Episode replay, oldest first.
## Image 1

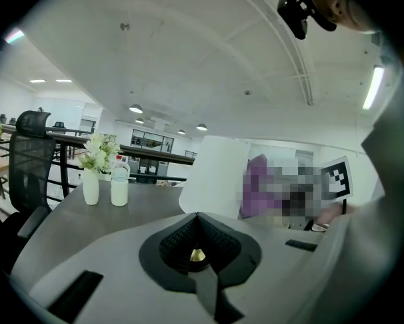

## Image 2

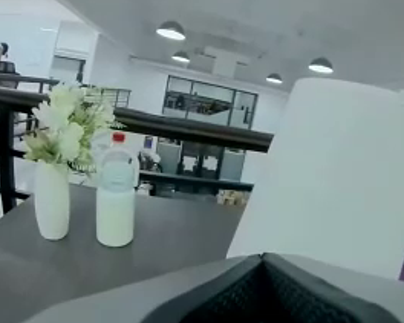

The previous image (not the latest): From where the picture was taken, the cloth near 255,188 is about twenty-one centimetres away.
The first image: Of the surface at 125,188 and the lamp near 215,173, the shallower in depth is the lamp near 215,173.
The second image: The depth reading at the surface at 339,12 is three hundred eleven centimetres.
